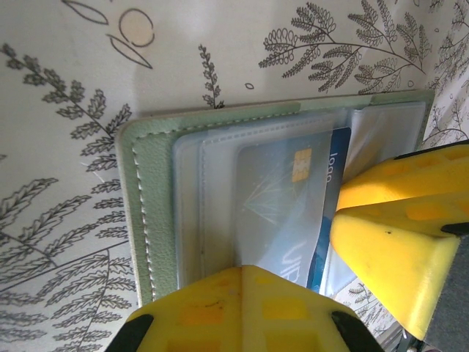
Shift the hand to face the blue credit card seen at (341, 136): how much over and up or down in cm?

The offset is 3.8cm to the right and 3.8cm up.

What advance is still needed to bring the fingertips level with the blue credit card seen at (341, 136) in cm?

Around 3.6cm to go.

Could you work out how far sideways the hand must move to line up with the pale green card holder seen at (145, 141) in cm?

From here, 2.3cm to the left.

